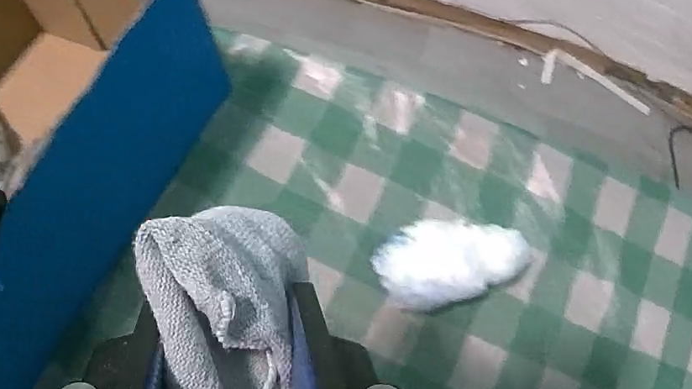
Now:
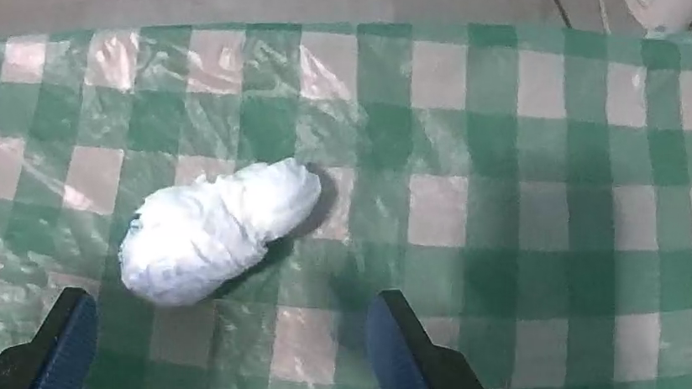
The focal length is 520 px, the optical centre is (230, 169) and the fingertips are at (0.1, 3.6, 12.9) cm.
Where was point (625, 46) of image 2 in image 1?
out of view
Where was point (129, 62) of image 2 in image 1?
[407, 114]
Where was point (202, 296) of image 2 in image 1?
[430, 308]
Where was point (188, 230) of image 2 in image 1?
[449, 255]
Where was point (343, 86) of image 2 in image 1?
[555, 191]
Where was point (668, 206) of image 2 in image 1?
out of view
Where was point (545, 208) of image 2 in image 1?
[653, 324]
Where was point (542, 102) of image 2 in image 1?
[671, 249]
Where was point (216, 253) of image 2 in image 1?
[461, 278]
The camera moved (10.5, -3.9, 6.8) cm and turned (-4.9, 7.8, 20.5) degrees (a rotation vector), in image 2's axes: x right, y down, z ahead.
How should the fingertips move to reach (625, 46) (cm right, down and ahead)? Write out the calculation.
Match in image 1: out of view, so can't triangulate
Depth by eye ≈ 22.6 cm
Right of the camera ≈ 22.4 cm
Down from the camera ≈ -7.0 cm
Offset = (right, down, depth) - fingertips = (22.4, -7.0, 22.6) - (0.1, 3.6, 12.9) = (22.3, -10.6, 9.7) cm
If I closed now, would that point be between the fingertips? no
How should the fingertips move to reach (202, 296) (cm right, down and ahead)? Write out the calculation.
Match in image 1: (430, 308)
Lens distortion: too large to triangulate
Depth by eye ≈ 22.6 cm
Right of the camera = (x - centre x) × depth / focal length = (202 - 230) × 22.6 / 520 = -1.2 cm
Down from the camera = (y - centre y) × depth / focal length = (296 - 169) × 22.6 / 520 = 5.5 cm
Offset = (right, down, depth) - fingertips = (-1.2, 5.5, 22.6) - (0.1, 3.6, 12.9) = (-1.3, 1.9, 9.7) cm
If I closed now, would that point be between the fingertips? no
